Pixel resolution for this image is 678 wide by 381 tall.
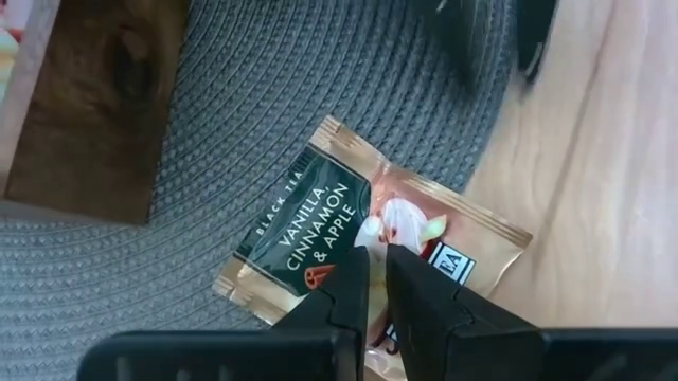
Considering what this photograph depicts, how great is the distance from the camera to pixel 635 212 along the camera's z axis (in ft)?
0.37

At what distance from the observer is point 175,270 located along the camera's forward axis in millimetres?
123

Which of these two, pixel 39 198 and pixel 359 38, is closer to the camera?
pixel 39 198

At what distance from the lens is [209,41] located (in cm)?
14.4

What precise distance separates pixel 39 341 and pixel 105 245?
41 millimetres

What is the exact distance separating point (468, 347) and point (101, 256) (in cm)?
13.4

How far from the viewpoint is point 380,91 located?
0.13 metres

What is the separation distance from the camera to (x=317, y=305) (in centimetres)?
6.7

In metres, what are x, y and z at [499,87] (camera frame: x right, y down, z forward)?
(0.058, -0.039, 0.125)

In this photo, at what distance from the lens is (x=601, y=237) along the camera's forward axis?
0.368 ft

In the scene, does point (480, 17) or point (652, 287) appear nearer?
point (652, 287)

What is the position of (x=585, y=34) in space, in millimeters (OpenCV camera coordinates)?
(91, -60, 127)

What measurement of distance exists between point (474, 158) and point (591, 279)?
0.05 m

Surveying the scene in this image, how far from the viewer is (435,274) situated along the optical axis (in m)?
0.08

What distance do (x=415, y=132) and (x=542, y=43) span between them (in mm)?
56

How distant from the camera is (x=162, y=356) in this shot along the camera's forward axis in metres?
0.04

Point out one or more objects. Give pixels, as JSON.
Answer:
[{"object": "tan tea sachet", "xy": [374, 252]}]
